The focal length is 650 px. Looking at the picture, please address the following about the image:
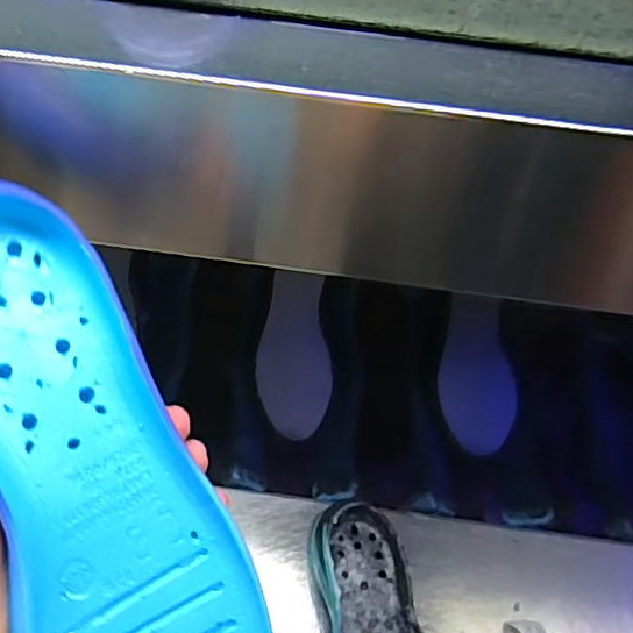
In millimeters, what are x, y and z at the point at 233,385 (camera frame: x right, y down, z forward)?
(-92, 75, 678)

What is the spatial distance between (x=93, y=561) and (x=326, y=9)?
24.1cm

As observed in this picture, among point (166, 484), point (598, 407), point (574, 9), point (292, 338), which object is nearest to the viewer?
point (166, 484)

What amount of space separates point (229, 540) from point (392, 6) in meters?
0.23

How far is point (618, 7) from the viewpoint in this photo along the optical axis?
0.33 meters

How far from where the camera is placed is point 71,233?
0.759 feet

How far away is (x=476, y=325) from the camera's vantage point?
2.413 ft

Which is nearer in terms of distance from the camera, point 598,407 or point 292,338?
point 292,338

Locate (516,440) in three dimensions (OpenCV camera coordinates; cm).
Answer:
(20.7, 14.0, 76.7)

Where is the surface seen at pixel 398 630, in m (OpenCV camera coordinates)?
(0.059, 0.248, 0.520)

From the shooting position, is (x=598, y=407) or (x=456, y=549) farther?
(x=598, y=407)

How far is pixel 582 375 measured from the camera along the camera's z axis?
2.702 ft

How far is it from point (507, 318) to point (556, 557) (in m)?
0.29

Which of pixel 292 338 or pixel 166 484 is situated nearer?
pixel 166 484

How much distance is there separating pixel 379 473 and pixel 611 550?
21.5 cm

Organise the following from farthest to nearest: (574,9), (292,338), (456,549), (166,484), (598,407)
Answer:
(598,407) → (292,338) → (456,549) → (574,9) → (166,484)

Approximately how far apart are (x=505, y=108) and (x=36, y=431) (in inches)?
8.17

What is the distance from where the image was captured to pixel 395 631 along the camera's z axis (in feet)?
1.70

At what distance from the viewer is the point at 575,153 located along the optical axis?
25.16 inches

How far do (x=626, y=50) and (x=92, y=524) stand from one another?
0.945 ft

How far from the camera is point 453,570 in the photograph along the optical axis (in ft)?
1.92

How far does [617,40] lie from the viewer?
310 millimetres

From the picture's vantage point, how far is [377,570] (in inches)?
21.29
